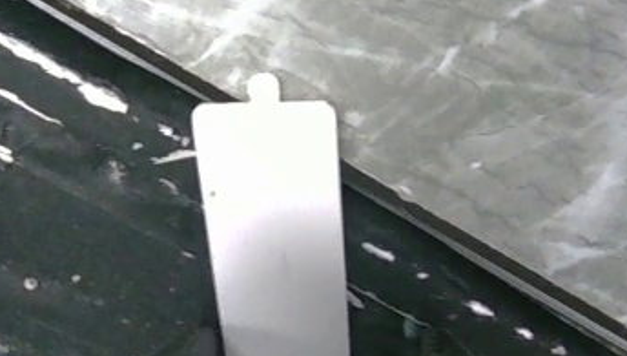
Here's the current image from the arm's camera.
**What's the distance from my viewpoint to pixel (356, 225) in centimeters?**
14.1 cm.

**Calculate the distance from pixel (427, 318) to pixel (356, 225). Use centimeters.**
2.3 cm.

**Give me the range from the camera to pixel (578, 88). Use centimeters.**
12.8 cm.

**Depth to pixel (427, 318), please. Use centimeters.**
14.7 cm.

**what depth is pixel (90, 8) at
Use centimeters.**
12.9 cm.

